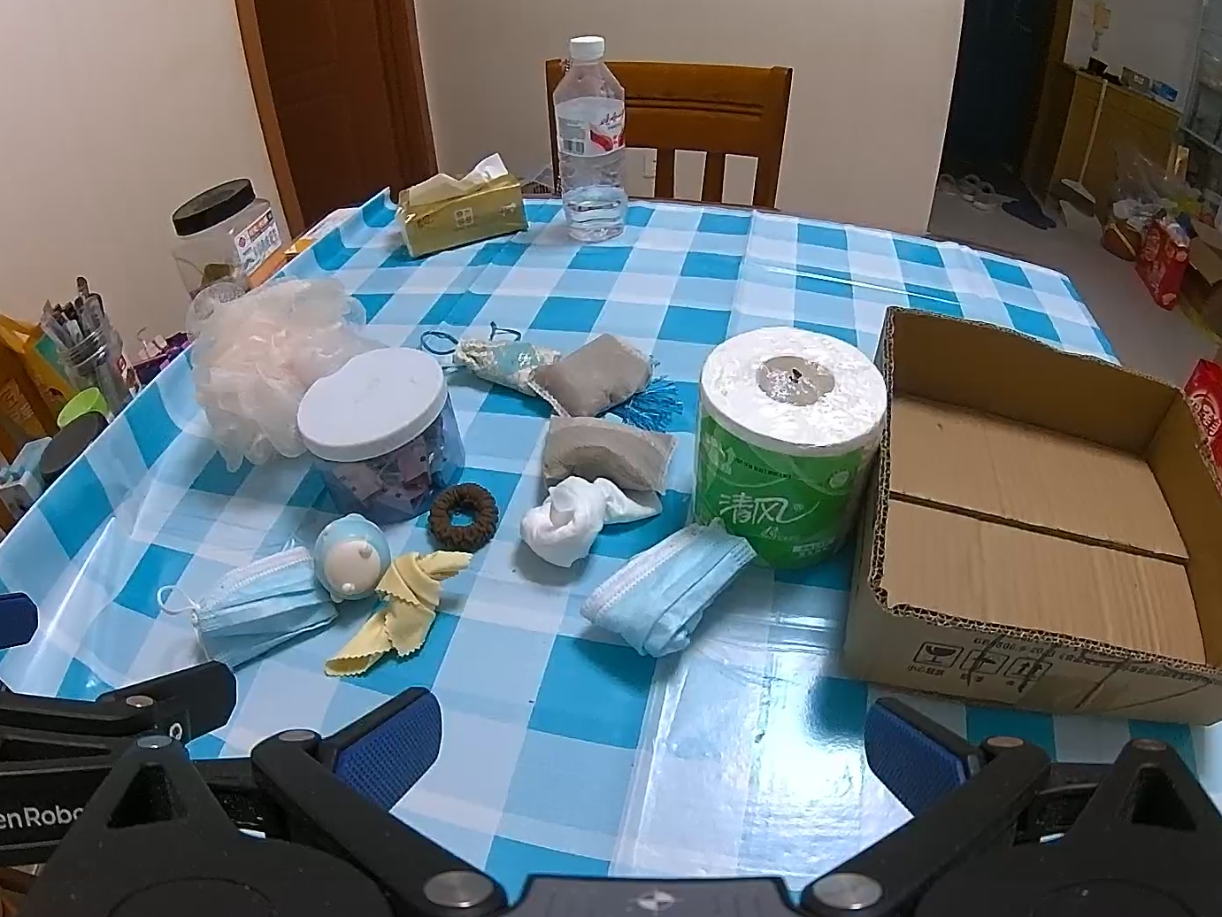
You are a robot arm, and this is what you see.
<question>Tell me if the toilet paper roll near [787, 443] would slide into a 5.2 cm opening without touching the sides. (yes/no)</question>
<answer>No.</answer>
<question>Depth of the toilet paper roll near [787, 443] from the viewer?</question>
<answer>~29.8 cm.</answer>
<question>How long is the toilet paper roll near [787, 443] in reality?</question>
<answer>~13.0 cm.</answer>
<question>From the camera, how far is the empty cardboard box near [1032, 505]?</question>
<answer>~38.4 cm.</answer>
